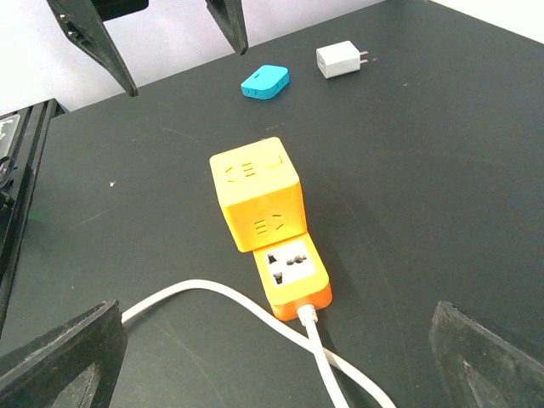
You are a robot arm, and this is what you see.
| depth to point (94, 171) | 44.8 centimeters |
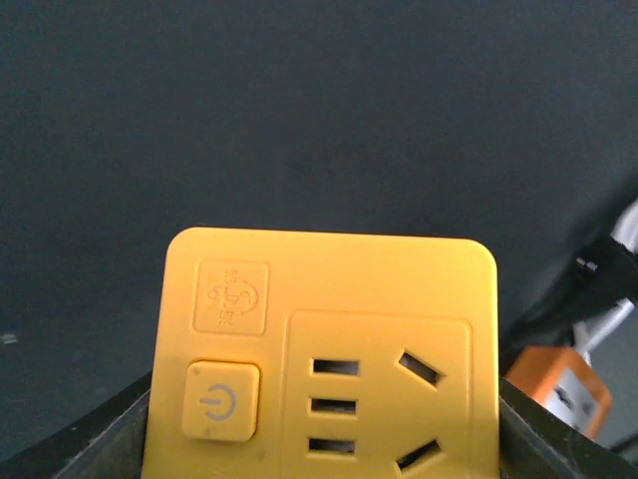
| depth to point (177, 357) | 7.4 centimeters |
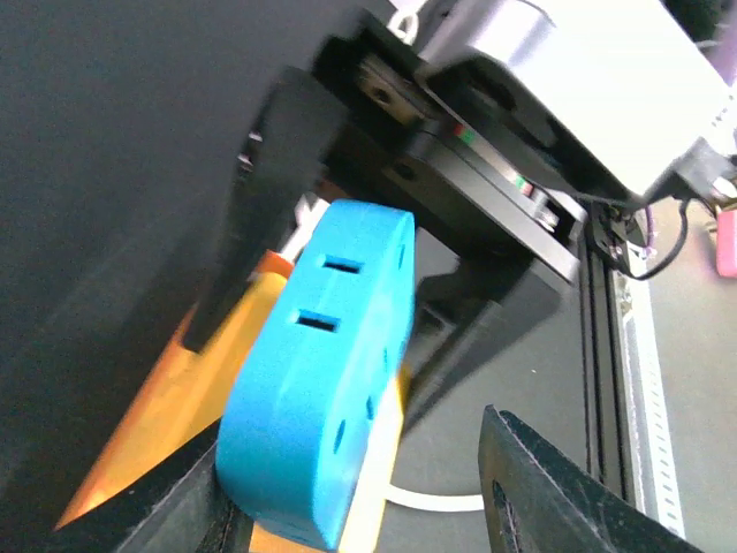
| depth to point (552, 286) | 13.9 centimeters |
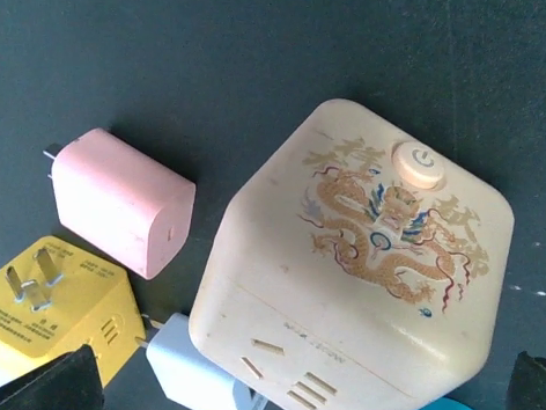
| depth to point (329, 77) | 11.7 centimeters |
